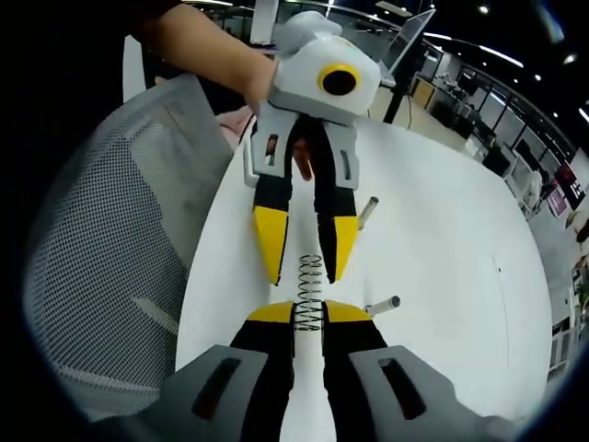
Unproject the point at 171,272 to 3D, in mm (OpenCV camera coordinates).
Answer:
(-162, 68, 195)

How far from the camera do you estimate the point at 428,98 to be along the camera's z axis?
3376 mm

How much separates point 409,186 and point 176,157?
41.2 centimetres

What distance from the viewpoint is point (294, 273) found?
214mm

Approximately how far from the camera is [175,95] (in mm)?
185

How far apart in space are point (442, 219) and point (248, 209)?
1.154 ft

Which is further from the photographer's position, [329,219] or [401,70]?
[401,70]

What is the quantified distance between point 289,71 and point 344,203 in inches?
4.00

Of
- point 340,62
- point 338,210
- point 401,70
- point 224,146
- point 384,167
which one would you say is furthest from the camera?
point 401,70

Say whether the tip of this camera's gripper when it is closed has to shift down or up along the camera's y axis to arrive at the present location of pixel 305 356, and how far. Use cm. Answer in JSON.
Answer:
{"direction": "down", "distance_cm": 7.9}

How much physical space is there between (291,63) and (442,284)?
1.066 feet

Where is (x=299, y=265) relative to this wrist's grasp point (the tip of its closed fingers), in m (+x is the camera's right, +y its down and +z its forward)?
(-0.007, -0.006, 0.096)

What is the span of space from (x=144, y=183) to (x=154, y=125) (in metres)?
0.07

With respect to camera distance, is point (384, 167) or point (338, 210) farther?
point (384, 167)

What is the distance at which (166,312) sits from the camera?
0.559 ft

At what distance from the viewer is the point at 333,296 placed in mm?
204

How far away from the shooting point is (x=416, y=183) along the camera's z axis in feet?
1.19

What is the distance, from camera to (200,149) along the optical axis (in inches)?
10.10

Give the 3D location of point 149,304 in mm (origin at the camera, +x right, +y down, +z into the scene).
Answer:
(-173, 98, 153)

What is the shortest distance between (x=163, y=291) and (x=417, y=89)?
18.262ft

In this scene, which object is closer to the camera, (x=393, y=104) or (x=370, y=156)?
(x=370, y=156)

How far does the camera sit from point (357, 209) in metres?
0.29

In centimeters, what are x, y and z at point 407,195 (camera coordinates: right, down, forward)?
(19.9, -4.1, 33.1)

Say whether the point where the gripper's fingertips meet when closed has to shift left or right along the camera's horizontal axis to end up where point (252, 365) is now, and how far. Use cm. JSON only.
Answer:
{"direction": "left", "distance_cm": 2.0}

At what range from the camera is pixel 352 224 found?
0.14 m

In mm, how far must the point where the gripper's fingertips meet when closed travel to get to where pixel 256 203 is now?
78

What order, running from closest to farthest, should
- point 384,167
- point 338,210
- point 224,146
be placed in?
1. point 338,210
2. point 224,146
3. point 384,167
